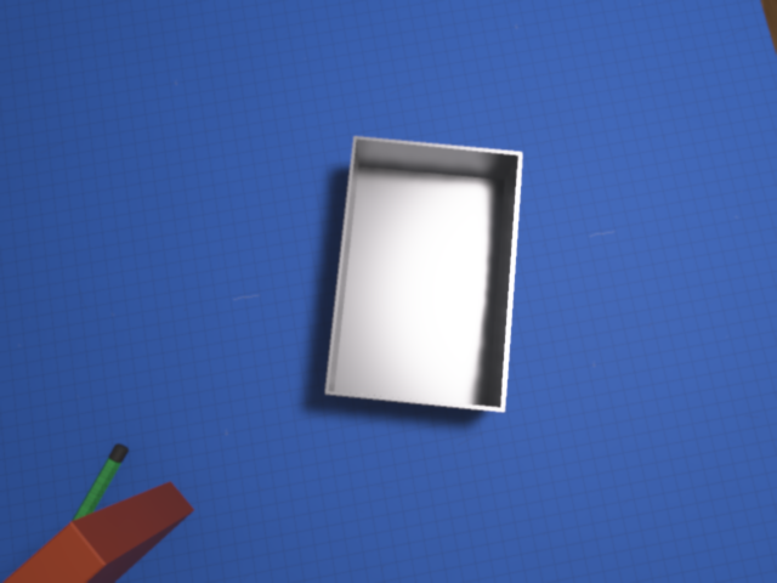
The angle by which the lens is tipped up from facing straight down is 9 degrees.
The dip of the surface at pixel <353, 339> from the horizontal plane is 0 degrees.
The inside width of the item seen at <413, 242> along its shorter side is 10cm.
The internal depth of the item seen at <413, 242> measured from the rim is 5cm.
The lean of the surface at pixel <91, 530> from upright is 0 degrees.
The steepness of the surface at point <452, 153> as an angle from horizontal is 89 degrees.
